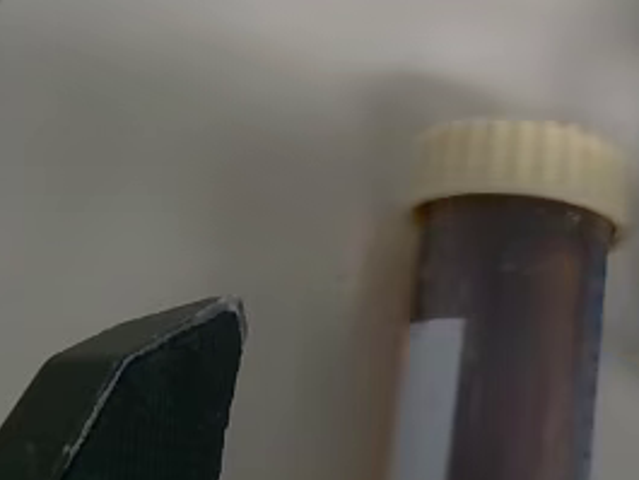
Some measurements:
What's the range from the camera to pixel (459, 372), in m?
Approximately 0.129 metres.

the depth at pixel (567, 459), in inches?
Approximately 5.0 inches.

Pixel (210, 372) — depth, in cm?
Approximately 9.5 centimetres.

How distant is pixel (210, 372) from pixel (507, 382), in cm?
Approximately 4.9 centimetres.

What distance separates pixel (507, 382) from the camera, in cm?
Approximately 12.8 centimetres.

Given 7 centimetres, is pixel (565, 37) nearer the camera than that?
No.

